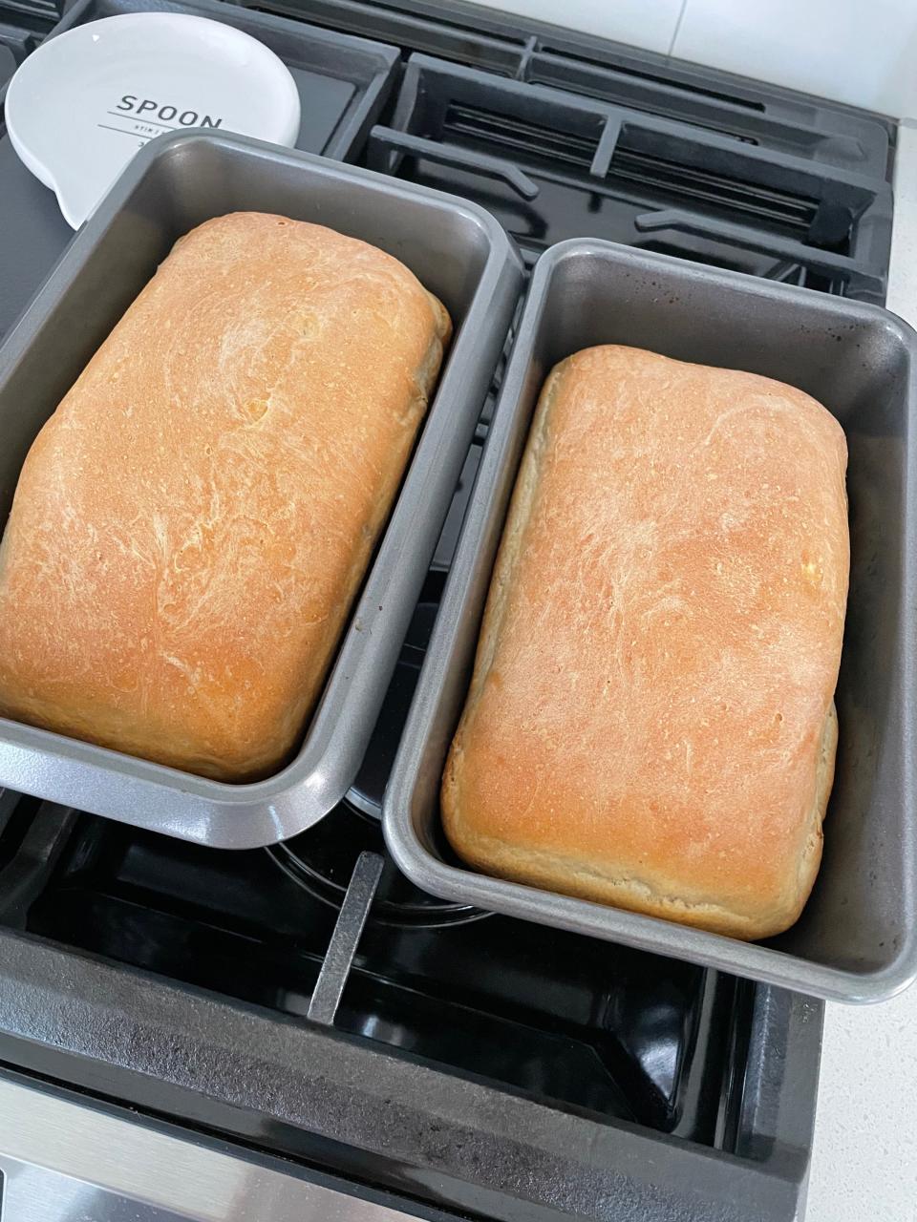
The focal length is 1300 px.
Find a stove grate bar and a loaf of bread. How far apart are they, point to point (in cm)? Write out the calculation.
Stove grate bar: at (345, 938), depth ≈ 41.4 cm
Loaf of bread: at (662, 649), depth ≈ 43.6 cm
Gap across the image ≈ 13.9 cm
Depth gap = 43.6 − 41.4 = 2.2 cm
Total distance = √(gap across the image² + depth gap²) = √(13.9² + 2.2²) = 14.1 cm
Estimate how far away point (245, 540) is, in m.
0.445
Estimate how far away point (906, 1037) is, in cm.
49.2
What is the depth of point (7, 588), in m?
0.441
